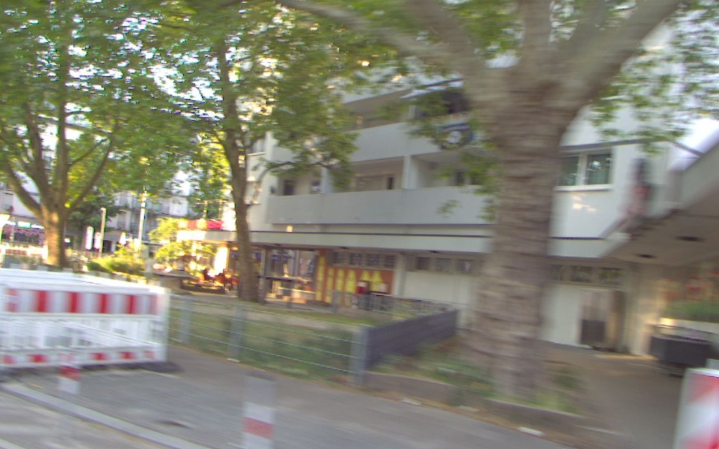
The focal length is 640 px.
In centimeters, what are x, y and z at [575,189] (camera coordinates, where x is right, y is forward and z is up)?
(717, 2223, 107)

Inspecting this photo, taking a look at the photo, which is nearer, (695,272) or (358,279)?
(695,272)

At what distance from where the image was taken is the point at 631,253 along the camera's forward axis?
17.0m

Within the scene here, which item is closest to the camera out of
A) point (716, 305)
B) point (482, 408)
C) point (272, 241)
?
point (482, 408)

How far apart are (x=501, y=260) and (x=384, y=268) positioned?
20.5m

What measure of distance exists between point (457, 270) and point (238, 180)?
31.4ft

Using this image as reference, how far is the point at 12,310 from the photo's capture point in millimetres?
7015

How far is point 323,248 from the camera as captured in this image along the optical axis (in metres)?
31.3

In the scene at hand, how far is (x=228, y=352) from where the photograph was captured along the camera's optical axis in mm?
10272

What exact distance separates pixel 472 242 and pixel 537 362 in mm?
14637

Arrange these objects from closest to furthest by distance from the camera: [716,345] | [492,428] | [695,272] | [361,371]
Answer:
[492,428]
[361,371]
[716,345]
[695,272]

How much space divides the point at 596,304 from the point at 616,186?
11.9 ft

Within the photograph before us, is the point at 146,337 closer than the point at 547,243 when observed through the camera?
No

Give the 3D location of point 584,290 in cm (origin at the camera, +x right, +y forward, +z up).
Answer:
(691, 2019, -201)

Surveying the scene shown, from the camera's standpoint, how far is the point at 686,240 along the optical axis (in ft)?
41.0

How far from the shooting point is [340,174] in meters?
31.9

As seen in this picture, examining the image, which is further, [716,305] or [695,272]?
[695,272]

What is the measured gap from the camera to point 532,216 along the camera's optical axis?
7.68 meters

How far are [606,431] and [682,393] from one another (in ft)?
15.2

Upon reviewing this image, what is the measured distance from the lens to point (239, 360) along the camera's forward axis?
9981 millimetres

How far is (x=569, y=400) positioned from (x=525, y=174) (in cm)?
295

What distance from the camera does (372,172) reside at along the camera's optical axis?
3102cm

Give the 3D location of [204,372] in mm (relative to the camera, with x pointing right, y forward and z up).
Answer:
(-2149, 8650, -1968)
